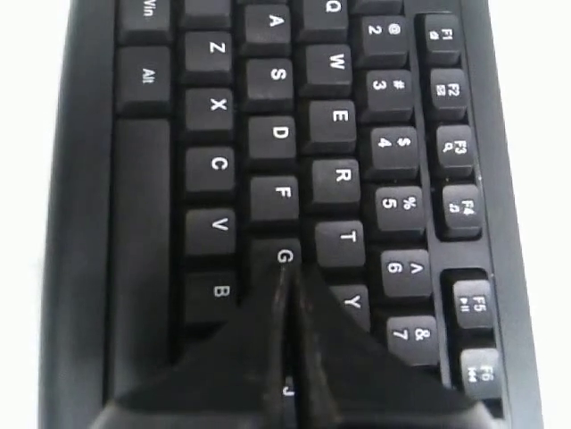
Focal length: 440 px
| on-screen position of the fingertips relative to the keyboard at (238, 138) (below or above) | below |
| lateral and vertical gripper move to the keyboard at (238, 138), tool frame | left by 1.6 cm, up by 4.3 cm |
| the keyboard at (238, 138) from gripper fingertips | 5.7 cm |
